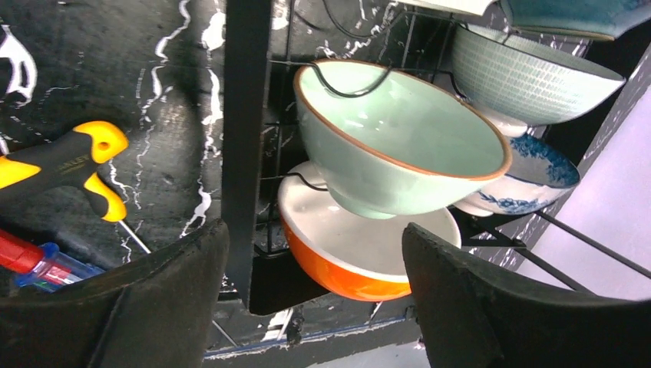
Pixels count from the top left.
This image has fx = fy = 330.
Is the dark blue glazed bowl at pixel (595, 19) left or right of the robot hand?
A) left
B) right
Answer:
B)
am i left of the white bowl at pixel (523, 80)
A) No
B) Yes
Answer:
B)
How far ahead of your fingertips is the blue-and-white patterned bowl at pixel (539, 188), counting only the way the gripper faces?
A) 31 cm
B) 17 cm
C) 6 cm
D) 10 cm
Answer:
C)
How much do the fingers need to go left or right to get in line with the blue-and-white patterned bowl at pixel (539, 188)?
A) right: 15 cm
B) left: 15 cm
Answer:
A)
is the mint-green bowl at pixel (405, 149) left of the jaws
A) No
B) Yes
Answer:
A)
